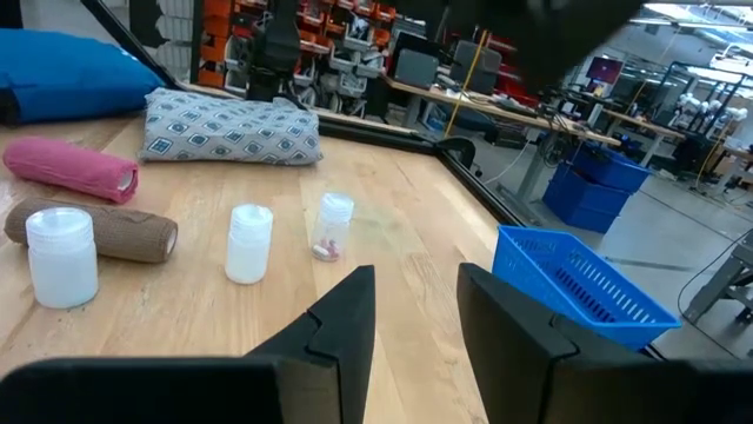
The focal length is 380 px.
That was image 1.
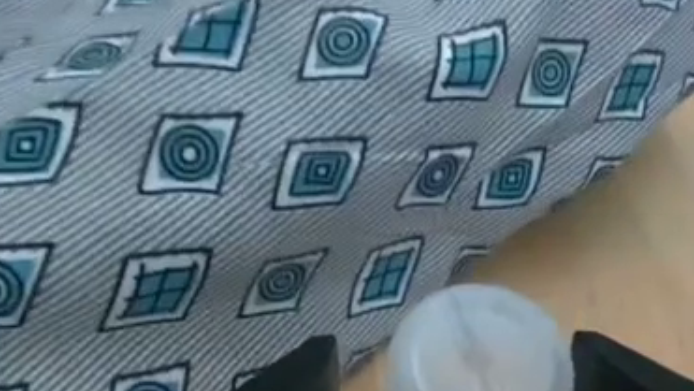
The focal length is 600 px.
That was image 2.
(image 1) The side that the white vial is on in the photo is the left.
